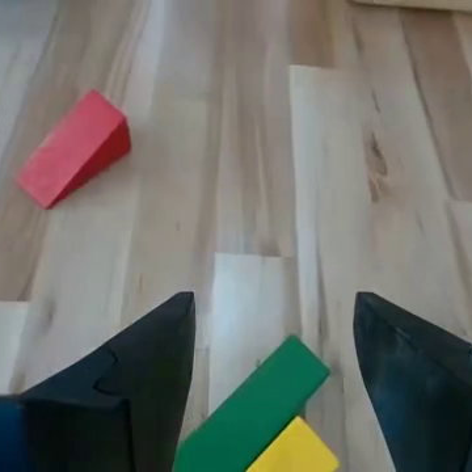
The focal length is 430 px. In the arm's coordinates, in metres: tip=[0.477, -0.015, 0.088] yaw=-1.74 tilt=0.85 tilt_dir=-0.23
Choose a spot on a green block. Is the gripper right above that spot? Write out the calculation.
Green block: pixel (224, 446)
Going straight down, the gripper lands at: (250, 378)
Error right in the picture ≈ -0.011 m
Error up in the picture ≈ -0.027 m
Picture right, in the arm's axes = (cos(yaw), sin(yaw)) = (cos(-1.74), sin(-1.74)) = (-0.168, -0.986)
Picture up, in the arm's axes = (-sin(yaw), cos(yaw)) = (0.986, -0.168)
Move = error right × picture right + error up × picture up = -0.011 × (-0.168, -0.986) + (-0.027) × (0.986, -0.168) = (-0.025, 0.015) m
Goal = tip + move = (0.477, -0.015) + (-0.025, 0.015) = (0.452, 0.000) m
Distance to move = √((-0.025)² + 0.015²) = 0.029 m
Lined up (within 0.02 m)? 0.029 ≥ 0.02, so no
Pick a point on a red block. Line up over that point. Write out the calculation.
Red block: pixel (87, 143)
Going straight down, the gripper lands at: (250, 378)
Error right in the picture ≈ -0.087 m
Error up in the picture ≈ 0.118 m
Picture right, in the arm's axes = (cos(yaw), sin(yaw)) = (cos(-1.74), sin(-1.74)) = (-0.168, -0.986)
Picture up, in the arm's axes = (-sin(yaw), cos(yaw)) = (0.986, -0.168)
Move = error right × picture right + error up × picture up = -0.087 × (-0.168, -0.986) + 0.118 × (0.986, -0.168) = (0.131, 0.066) m
Goal = tip + move = (0.477, -0.015) + (0.131, 0.066) = (0.608, 0.051) m
Distance to move = √(0.131² + 0.066²) = 0.147 m
Lined up before the move (within 0.02 m)? 0.147 ≥ 0.02, so no
